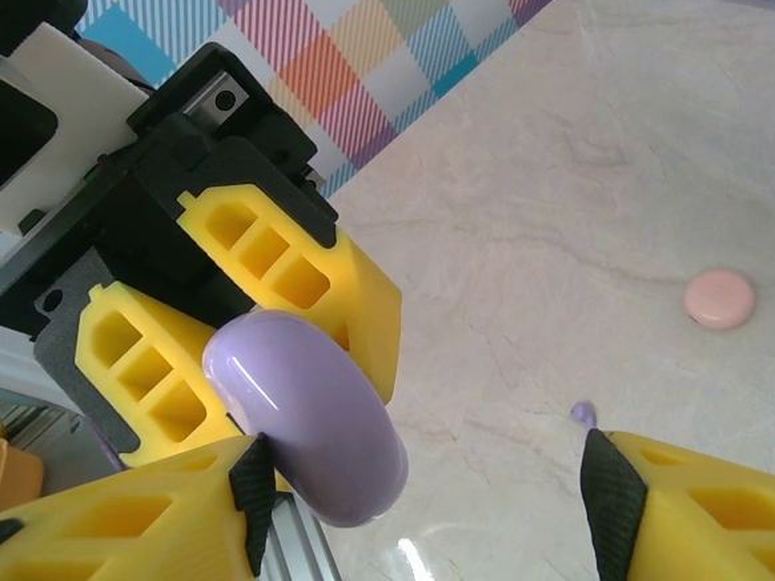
TCP approach distance the pink disc ... 29.1 cm
the pink disc lateral displacement from the fingertips ... 23.5 cm right
